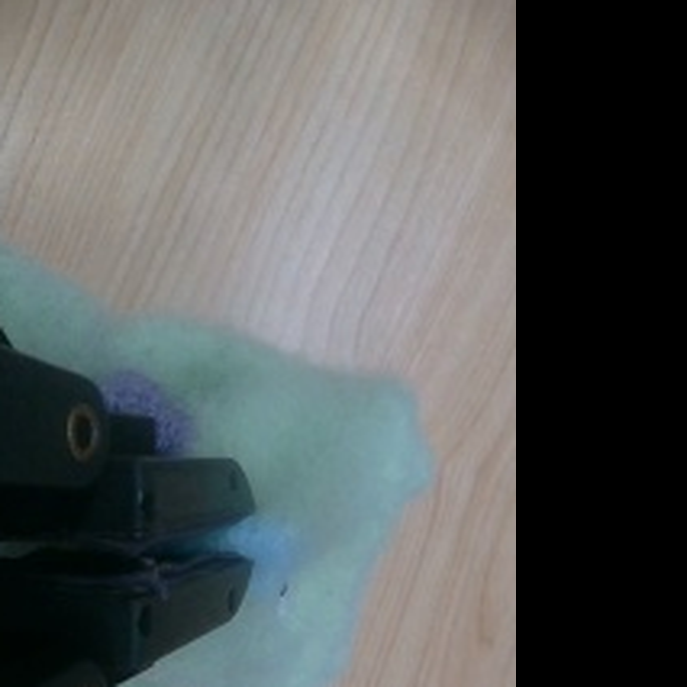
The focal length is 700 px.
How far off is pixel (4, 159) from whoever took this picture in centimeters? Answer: about 18.7 cm
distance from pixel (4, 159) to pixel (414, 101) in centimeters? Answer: about 13.4 cm
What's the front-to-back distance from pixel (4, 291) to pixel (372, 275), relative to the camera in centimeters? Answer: about 6.2 cm
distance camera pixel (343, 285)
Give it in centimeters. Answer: about 22.8 cm
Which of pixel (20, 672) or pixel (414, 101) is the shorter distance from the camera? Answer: pixel (20, 672)
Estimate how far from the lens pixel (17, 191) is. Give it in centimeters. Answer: about 18.7 cm
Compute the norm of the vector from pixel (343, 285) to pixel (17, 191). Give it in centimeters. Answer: about 10.0 cm
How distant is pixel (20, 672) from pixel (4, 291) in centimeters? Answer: about 12.5 cm
